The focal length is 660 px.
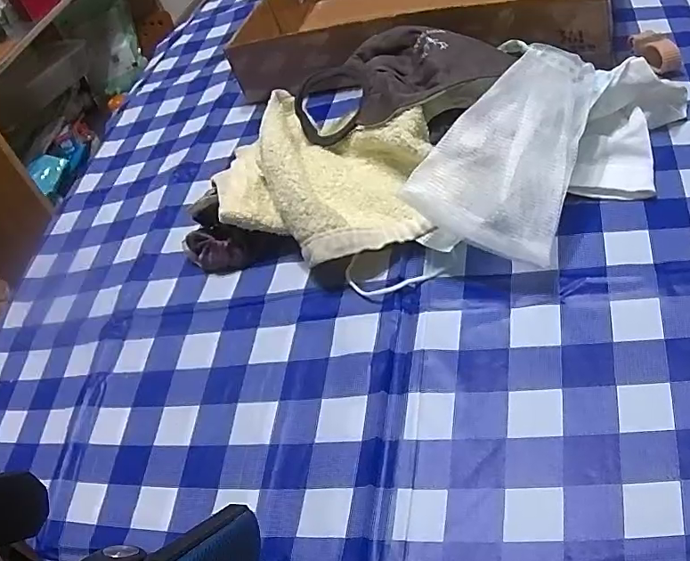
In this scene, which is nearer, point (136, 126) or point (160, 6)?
point (136, 126)

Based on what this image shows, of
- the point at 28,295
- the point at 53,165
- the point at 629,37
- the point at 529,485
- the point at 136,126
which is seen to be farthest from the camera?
the point at 53,165

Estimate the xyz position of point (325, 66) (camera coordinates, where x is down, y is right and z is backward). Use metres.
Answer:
(-0.189, -0.022, -0.570)

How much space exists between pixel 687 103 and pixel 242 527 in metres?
0.452

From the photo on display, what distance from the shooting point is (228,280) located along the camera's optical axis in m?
0.464

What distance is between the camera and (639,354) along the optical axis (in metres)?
0.319

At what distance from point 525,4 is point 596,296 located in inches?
10.07

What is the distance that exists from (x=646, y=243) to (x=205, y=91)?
1.626 ft

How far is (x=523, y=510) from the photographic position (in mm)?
288

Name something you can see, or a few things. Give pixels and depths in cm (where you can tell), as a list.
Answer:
- strap [417,71]: 45.9 cm
- dark scrunchie [221,249]: 46.6 cm
- small roll [657,51]
- white mesh bag [515,165]
- pale yellow towel [336,182]: 44.9 cm
- white cloth [621,138]: 40.5 cm

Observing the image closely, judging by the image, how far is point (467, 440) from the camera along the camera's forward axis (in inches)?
12.66

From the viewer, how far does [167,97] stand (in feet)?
2.333

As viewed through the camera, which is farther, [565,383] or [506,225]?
[506,225]

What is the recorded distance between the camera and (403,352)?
371 millimetres

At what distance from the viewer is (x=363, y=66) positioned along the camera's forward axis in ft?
1.611

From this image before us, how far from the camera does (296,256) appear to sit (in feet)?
1.502

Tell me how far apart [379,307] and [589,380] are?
0.133 metres

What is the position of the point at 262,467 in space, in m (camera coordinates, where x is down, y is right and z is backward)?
(0.101, -0.047, -0.353)
